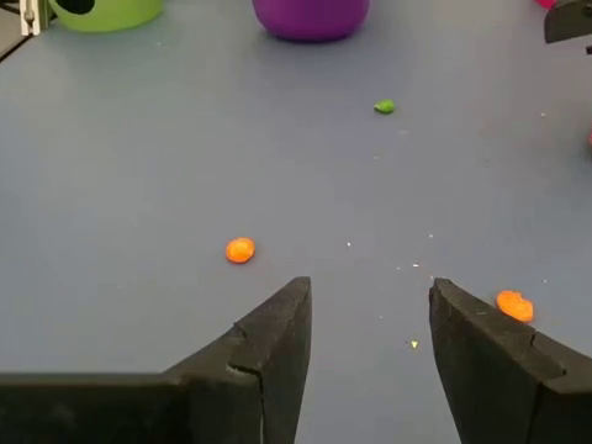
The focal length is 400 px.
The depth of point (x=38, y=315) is 19.5 cm.
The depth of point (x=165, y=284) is 20.1 cm.
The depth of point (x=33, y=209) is 24.9 cm.
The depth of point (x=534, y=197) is 22.1 cm.
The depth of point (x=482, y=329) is 7.3 cm.
